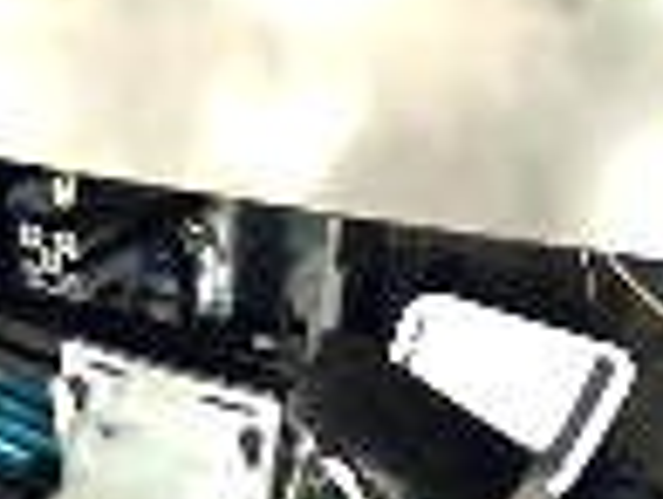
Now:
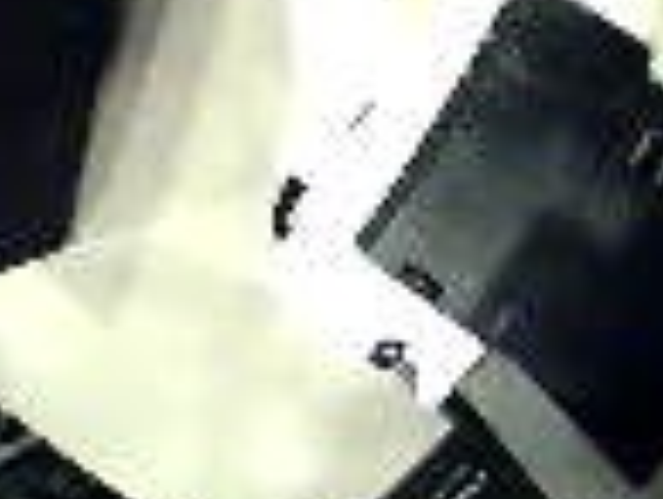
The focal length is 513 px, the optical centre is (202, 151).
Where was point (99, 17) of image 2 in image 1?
out of view
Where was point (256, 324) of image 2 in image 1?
out of view
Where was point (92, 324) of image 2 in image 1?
[55, 8]
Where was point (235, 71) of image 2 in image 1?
out of view
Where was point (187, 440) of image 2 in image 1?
[122, 67]
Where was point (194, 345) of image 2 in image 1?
out of view
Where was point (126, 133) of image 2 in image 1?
out of view
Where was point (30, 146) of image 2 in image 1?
out of view
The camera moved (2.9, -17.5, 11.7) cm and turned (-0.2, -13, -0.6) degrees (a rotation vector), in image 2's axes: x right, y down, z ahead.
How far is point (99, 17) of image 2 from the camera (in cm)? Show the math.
Match in image 1: out of view, so can't triangulate
Estimated depth ~ 16.9 cm
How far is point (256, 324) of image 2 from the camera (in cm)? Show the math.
Match in image 1: out of view, so can't triangulate
Estimated depth ~ 16.6 cm
